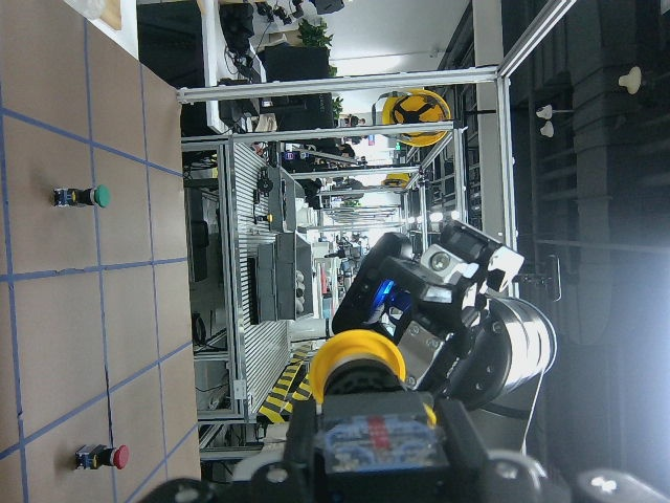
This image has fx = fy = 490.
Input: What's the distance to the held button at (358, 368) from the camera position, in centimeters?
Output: 16.7 cm.
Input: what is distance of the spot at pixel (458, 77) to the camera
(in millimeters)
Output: 1400 mm.
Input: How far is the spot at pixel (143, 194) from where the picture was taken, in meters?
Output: 1.143 m.
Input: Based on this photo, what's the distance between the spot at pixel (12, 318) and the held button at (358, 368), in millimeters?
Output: 708 mm.
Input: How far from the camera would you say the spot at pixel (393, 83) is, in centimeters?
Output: 140.4 cm.
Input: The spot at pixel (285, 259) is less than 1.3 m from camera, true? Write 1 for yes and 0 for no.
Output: 0
